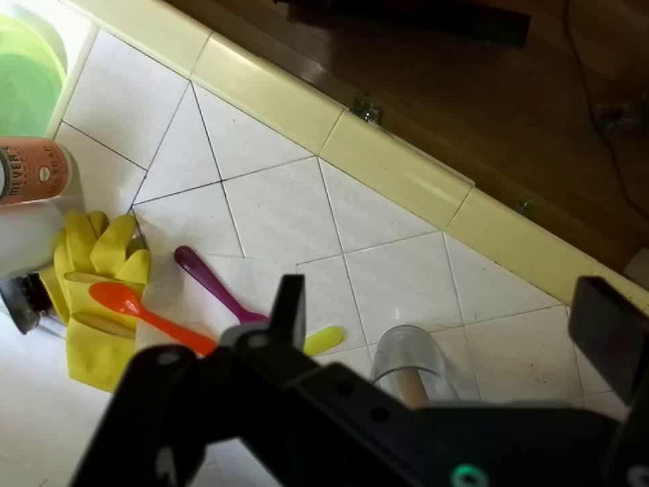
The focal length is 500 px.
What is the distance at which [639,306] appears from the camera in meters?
0.51

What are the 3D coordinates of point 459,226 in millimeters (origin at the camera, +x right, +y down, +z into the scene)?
(141, -17, 514)

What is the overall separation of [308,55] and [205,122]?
3.109 feet

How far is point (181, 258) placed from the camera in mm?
555

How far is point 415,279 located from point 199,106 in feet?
0.96

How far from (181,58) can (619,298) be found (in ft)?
1.59

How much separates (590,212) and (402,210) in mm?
1087

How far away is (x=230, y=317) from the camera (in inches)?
22.32

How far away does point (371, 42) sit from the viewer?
1.36 metres

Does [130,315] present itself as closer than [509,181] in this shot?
Yes

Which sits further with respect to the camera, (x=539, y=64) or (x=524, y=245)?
(x=539, y=64)

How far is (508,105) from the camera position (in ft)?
4.42

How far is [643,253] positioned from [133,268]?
1383 millimetres

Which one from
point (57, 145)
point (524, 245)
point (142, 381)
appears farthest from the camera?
point (57, 145)

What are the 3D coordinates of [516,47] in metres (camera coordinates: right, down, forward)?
(0.512, -0.523, 1.311)

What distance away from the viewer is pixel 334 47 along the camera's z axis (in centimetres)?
137.3

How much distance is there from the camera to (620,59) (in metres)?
1.29

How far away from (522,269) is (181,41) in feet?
1.39

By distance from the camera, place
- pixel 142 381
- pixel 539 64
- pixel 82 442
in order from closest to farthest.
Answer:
pixel 142 381
pixel 82 442
pixel 539 64

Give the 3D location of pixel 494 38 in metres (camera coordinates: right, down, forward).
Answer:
(0.438, -0.529, 1.267)

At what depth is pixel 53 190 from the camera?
1.754 feet

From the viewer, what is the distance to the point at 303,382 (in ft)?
0.31

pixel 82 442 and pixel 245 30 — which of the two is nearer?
pixel 82 442
